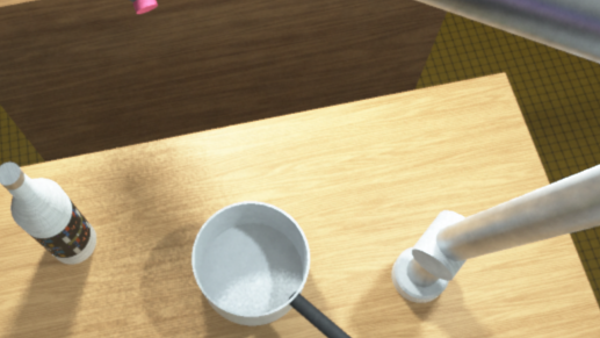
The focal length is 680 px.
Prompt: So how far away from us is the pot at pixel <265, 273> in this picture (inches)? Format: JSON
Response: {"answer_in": 41.9}

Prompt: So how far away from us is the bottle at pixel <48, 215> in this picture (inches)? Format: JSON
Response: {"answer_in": 34.5}

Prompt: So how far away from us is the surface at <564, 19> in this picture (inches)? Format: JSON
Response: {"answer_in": 17.5}

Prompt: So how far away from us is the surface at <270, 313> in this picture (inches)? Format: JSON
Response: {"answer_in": 37.4}

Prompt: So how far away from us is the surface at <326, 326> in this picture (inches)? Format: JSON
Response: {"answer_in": 36.9}

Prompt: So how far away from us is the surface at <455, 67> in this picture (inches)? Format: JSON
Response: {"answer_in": 82.7}

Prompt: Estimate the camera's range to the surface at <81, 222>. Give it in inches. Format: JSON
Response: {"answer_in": 38.8}

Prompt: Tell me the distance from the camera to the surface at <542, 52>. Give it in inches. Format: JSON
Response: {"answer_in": 83.9}

